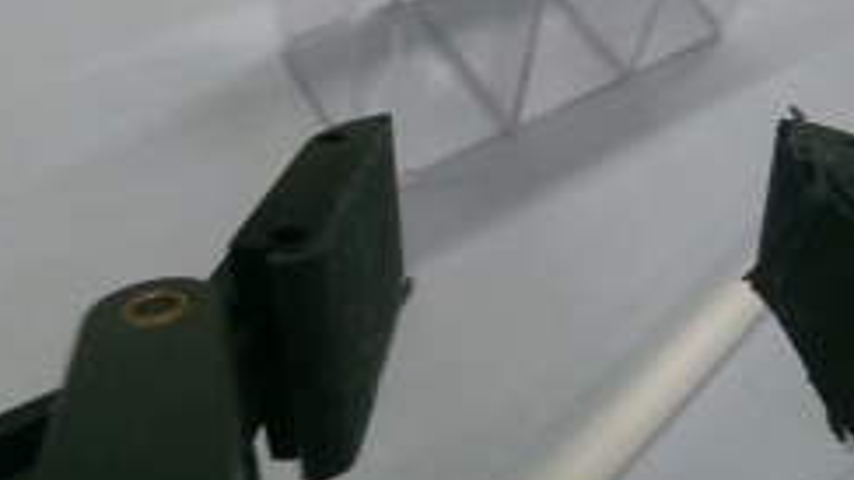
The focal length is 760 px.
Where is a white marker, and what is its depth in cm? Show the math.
Pixel: (596, 446)
Opposite edges: (574, 433), (616, 475)
Size in pixels = sqrt((616 - 574)^2 + (475 - 433)^2) = 59 px
True size: about 1.3 cm
Distance from the camera = focal length * true size / size in pixels = 760 * 1.3 / 59 = 16.7 cm
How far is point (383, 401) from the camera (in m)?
0.170
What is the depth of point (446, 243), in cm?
19.1
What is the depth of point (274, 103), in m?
0.203
